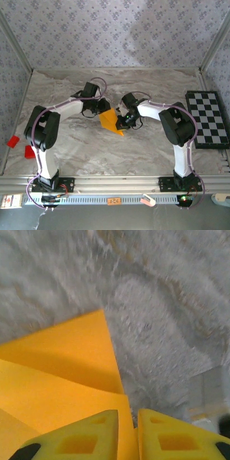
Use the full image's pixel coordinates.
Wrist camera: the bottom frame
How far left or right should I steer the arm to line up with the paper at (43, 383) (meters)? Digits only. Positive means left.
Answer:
0.048
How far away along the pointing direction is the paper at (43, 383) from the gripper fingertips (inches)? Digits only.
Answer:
1.3
